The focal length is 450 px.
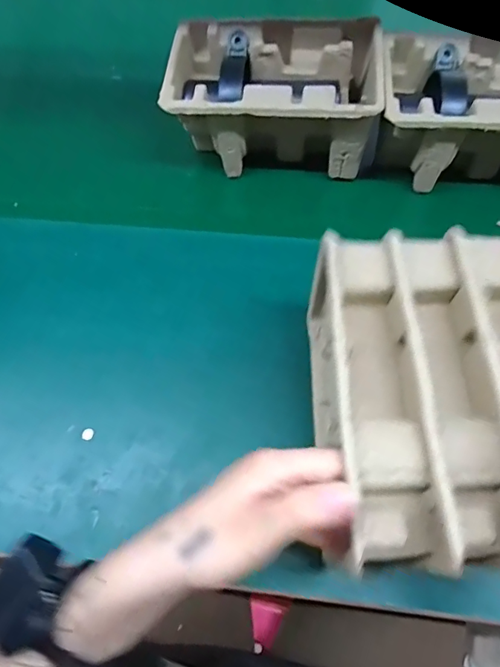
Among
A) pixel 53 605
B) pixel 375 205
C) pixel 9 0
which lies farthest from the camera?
pixel 9 0

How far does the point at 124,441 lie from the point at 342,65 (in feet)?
1.493

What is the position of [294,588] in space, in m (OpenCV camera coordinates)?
(0.037, 0.211, 0.374)

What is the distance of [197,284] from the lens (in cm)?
49.8

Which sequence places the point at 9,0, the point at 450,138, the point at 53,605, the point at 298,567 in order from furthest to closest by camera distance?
the point at 9,0
the point at 450,138
the point at 298,567
the point at 53,605

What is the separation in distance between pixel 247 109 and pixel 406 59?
0.654ft

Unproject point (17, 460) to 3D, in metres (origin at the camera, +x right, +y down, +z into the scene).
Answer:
(-0.213, 0.117, 0.414)

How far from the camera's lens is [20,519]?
396mm

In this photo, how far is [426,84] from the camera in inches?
20.07

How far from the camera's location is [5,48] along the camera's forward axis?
3.032ft

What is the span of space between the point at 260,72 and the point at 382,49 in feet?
0.431

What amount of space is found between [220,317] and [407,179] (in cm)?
27.7

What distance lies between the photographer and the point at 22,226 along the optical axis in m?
0.532

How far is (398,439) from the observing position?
0.886ft

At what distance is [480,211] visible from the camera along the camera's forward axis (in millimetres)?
529

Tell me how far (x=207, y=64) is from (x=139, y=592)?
545mm

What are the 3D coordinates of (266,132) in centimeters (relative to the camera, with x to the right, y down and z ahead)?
(1.8, -23.2, 52.1)

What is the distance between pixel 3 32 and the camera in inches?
35.01

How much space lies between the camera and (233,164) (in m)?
0.536

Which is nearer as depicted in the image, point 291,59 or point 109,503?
point 109,503

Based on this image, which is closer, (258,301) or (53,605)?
(53,605)

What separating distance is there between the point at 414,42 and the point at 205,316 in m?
0.371

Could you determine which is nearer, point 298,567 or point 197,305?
point 298,567
